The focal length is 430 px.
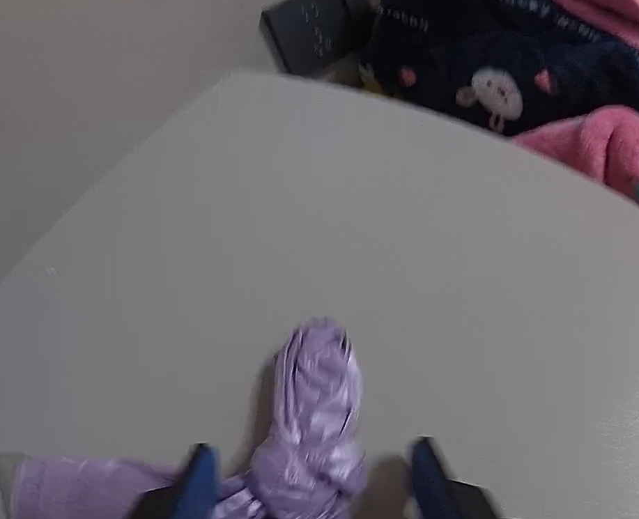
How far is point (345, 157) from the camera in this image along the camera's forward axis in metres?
0.221

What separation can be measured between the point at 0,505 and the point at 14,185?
221mm

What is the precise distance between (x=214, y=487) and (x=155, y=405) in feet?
0.240

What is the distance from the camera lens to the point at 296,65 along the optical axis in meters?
0.376

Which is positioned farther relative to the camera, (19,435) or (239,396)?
(19,435)

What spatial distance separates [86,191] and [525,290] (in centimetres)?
31.0

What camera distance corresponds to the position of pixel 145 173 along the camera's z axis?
0.925 feet

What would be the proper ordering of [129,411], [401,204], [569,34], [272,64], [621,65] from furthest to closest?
1. [272,64]
2. [569,34]
3. [621,65]
4. [401,204]
5. [129,411]

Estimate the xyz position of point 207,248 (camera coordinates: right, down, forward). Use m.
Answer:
(-0.056, -0.007, 0.209)

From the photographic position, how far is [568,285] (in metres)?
0.141

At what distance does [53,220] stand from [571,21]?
0.426 meters

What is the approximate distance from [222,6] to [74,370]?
11.68 inches

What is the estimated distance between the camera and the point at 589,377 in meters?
0.118

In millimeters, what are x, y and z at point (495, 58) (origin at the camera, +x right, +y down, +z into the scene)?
(131, -159, 283)

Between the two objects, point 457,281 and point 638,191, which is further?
point 638,191

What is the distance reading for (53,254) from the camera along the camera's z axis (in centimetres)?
26.5

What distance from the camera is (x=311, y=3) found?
35.2 cm

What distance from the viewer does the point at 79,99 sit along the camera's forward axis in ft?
0.878

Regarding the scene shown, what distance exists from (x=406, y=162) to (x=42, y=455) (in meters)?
0.231

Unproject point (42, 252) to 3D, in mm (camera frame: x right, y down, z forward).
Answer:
(-206, -15, 273)

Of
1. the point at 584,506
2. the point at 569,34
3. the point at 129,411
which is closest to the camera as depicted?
the point at 584,506

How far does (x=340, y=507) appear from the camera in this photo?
10.8cm
